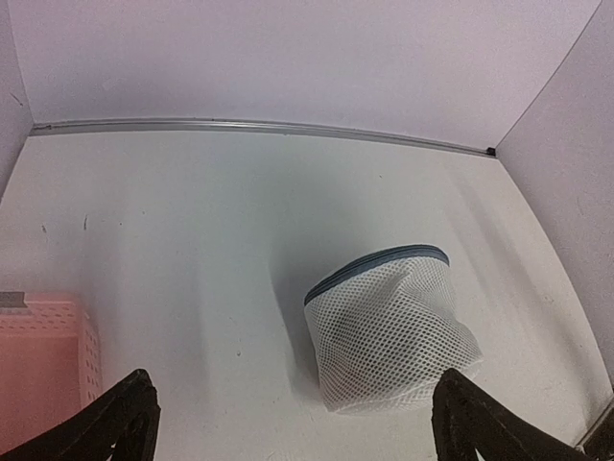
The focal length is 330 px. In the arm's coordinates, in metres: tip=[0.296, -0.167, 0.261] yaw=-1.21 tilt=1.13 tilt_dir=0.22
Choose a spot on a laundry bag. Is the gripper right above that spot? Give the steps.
Laundry bag: at (387, 333)
Where the gripper would land: (225, 427)
Offset right in the image ≈ 0.112 m
Offset up in the image ≈ 0.071 m
Image right, in the arm's axes = (cos(yaw), sin(yaw)) = (cos(-1.21), sin(-1.21)) = (0.353, -0.936)
Image up, in the arm's axes = (-sin(yaw), cos(yaw)) = (0.936, 0.353)
Move = offset right × image right + offset up × image up = 0.112 × (0.353, -0.936) + 0.071 × (0.936, 0.353) = (0.106, -0.080) m
Goal = tip + move = (0.296, -0.167) + (0.106, -0.080) = (0.402, -0.247) m
Length of the move = √(0.106² + (-0.080)²) = 0.133 m
Lined up (within 0.02 m)? 0.133 ≥ 0.02, so no
